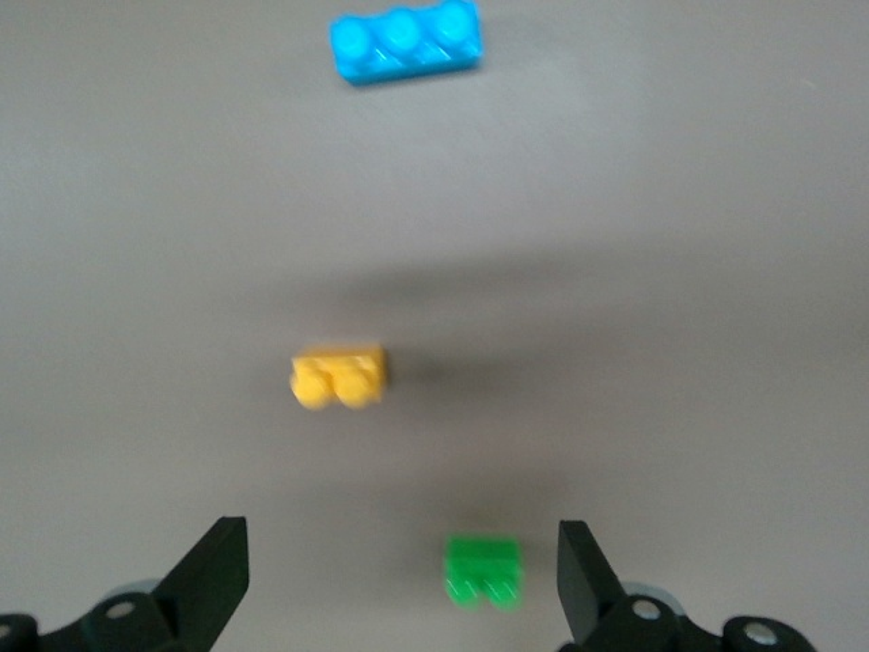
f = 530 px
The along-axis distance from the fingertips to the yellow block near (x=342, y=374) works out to 233 mm.
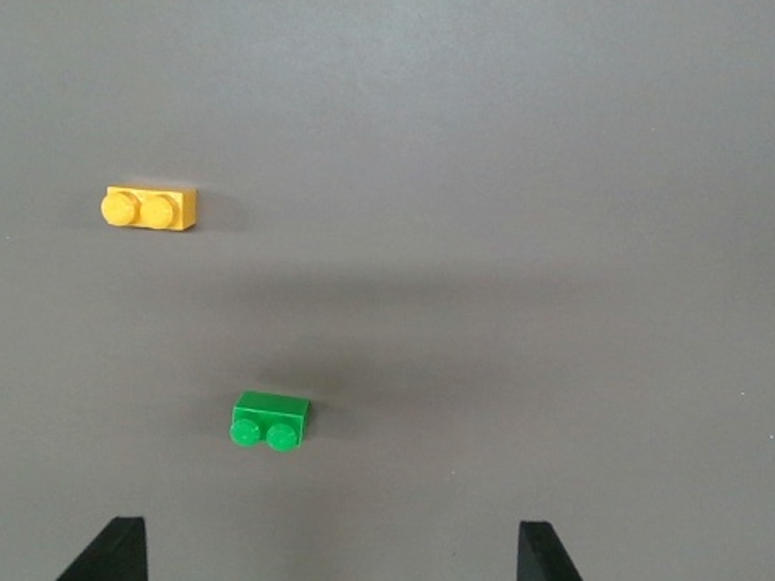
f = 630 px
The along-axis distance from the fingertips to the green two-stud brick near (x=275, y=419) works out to 374 mm.
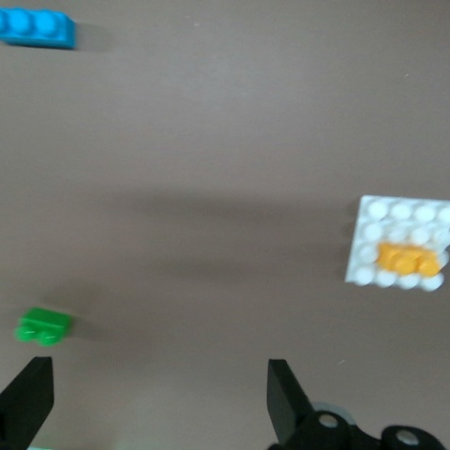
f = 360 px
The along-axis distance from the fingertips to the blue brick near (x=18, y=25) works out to 281 mm.
